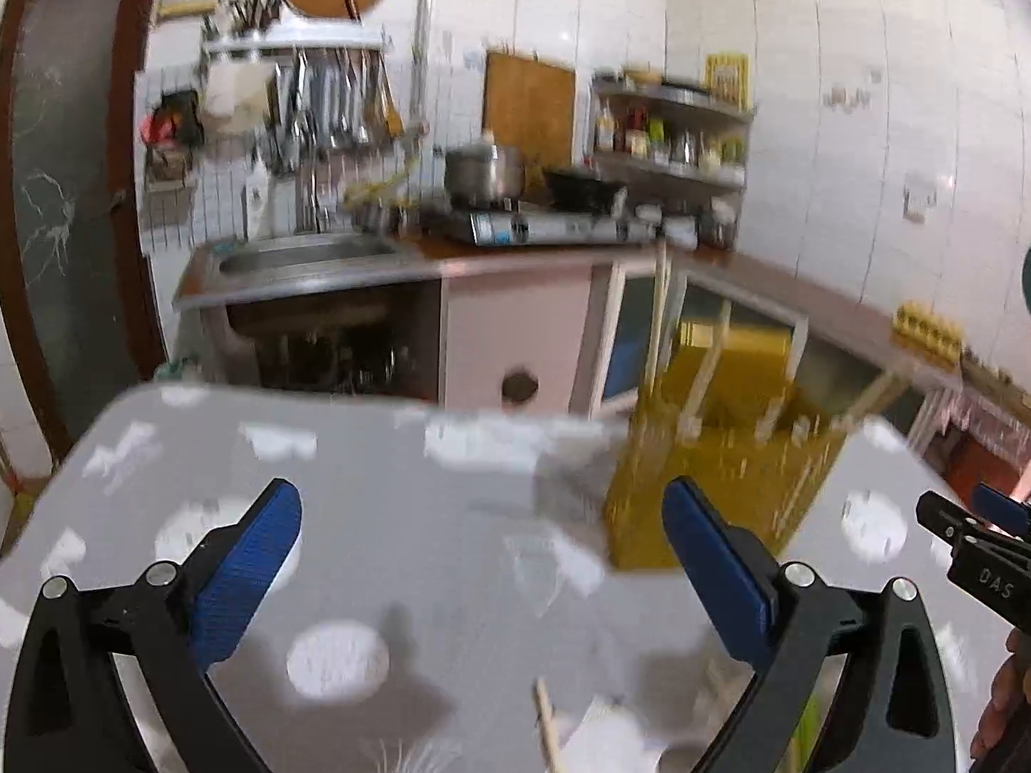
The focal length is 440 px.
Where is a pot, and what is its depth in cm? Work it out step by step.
Location: (486, 173)
Endpoints: (444, 173), (524, 173)
Size in the image = 524 - 444 = 80 px
Physical size ≈ 23.3 cm
Depth = focal length · physical size / size in the image = 440 · 23.3 / 80 = 128.2 cm
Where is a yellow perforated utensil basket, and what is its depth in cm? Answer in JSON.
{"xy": [715, 455], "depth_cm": 23.3}
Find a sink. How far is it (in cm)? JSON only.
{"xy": [308, 259], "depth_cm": 100.5}
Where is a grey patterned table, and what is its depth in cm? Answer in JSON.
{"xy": [365, 548], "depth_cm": 29.4}
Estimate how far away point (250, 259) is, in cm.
100.5
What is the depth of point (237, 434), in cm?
38.1
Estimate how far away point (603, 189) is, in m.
1.368
